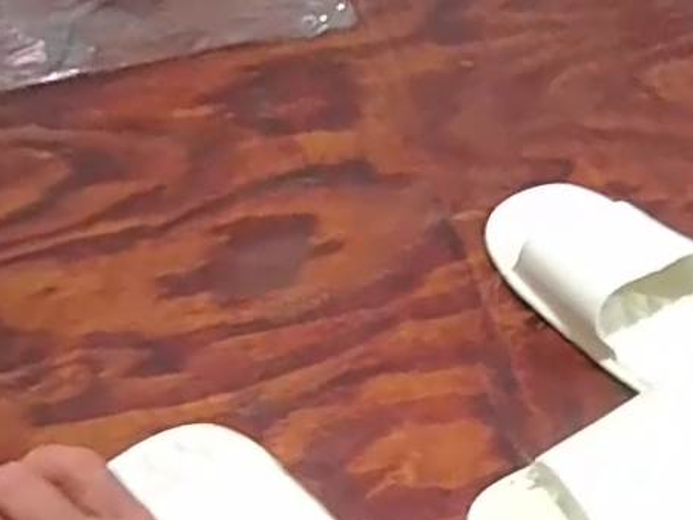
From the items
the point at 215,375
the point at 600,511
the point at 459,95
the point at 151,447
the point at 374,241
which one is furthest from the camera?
the point at 459,95

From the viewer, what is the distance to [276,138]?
2.028 feet

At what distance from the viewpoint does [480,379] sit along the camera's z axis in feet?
1.58

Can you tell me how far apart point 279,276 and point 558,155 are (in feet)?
0.73

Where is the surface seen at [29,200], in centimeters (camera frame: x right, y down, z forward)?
(-20.0, -3.8, 57.6)

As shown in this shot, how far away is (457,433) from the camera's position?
46.0 cm

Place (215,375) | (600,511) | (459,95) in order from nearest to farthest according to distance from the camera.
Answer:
(600,511), (215,375), (459,95)

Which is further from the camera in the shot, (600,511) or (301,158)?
(301,158)

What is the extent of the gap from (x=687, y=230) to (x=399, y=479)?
0.873 ft

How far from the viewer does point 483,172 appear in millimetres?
593

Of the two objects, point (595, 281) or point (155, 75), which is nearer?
point (595, 281)

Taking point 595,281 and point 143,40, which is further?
point 143,40

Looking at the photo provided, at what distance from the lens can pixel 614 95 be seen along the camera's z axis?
2.126 ft

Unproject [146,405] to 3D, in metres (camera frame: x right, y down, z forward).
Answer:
(-0.107, 0.079, 0.481)

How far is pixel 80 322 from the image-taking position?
1.693 ft

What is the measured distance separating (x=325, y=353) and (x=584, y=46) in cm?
36.8

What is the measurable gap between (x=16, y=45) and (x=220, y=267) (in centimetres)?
30.0

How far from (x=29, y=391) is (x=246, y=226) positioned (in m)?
0.16

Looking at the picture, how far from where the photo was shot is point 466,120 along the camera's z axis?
2.060ft

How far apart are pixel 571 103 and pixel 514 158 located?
0.08 meters

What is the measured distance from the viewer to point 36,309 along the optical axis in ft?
1.71

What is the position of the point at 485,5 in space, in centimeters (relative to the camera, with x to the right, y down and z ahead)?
(12.2, -22.2, 74.6)

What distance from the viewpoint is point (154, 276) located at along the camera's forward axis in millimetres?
534
